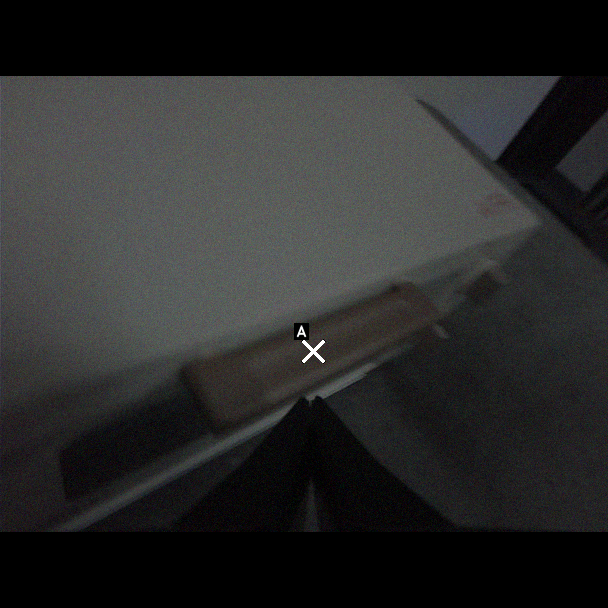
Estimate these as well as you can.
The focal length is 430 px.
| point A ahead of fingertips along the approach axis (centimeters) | 5.9 |
